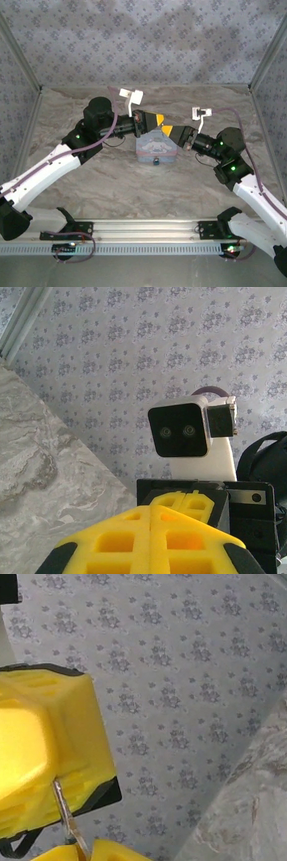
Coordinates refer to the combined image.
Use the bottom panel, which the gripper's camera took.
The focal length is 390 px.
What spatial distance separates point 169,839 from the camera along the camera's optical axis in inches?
31.76

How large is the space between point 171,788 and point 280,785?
0.228 m

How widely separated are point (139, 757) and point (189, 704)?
0.147 metres

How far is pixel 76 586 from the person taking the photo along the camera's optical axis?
2.415 ft

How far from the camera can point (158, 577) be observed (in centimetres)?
78.1

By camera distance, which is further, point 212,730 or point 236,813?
point 212,730

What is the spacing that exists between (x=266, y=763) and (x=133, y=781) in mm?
247

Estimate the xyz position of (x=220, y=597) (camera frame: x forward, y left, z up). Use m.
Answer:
(0.818, -0.152, 0.243)

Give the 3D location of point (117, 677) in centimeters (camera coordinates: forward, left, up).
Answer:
(76.7, 5.2, 7.8)

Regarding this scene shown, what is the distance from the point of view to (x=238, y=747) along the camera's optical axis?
84.2 cm

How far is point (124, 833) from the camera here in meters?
0.781

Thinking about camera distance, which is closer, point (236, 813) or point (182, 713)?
point (236, 813)

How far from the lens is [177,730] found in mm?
805

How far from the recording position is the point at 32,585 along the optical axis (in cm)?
71.1

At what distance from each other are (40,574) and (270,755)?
1.744 feet

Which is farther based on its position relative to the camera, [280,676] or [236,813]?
[280,676]

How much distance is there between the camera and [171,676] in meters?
0.797

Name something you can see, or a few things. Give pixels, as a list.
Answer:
- thin metal key (66, 818)
